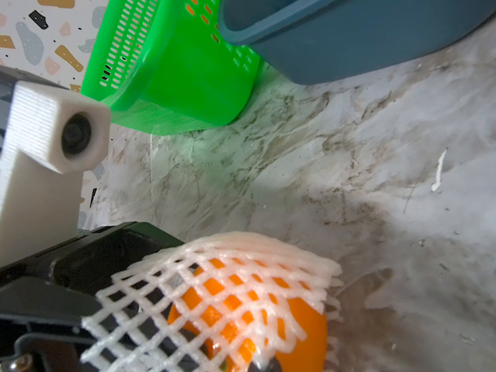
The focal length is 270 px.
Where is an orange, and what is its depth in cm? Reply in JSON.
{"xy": [303, 361], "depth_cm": 10.0}
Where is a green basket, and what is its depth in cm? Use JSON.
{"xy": [169, 75], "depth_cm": 18.4}
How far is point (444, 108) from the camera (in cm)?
12.9
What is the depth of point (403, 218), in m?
0.131
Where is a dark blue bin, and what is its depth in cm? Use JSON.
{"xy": [331, 30], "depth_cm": 13.5}
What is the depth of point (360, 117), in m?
0.162
